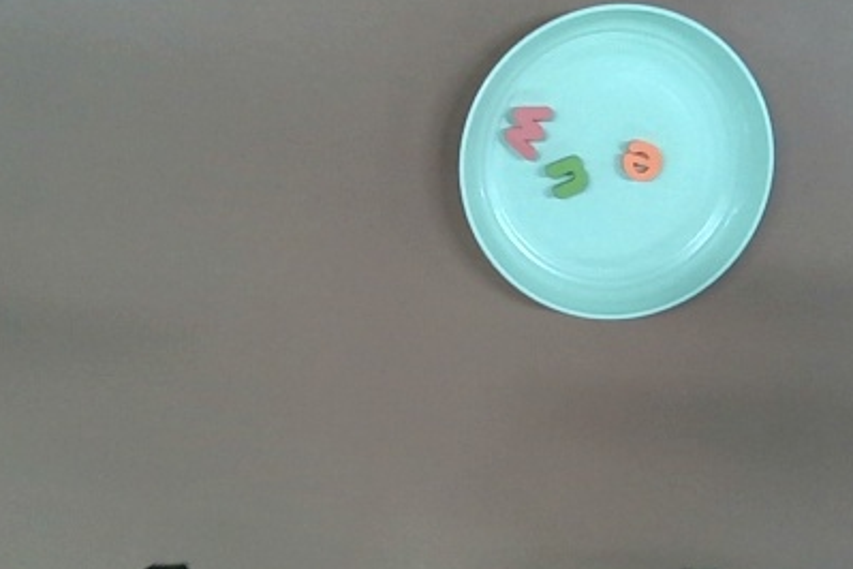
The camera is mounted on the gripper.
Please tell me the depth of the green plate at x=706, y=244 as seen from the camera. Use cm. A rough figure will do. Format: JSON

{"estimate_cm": 55}

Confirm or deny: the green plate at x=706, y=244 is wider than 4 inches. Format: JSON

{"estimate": true}

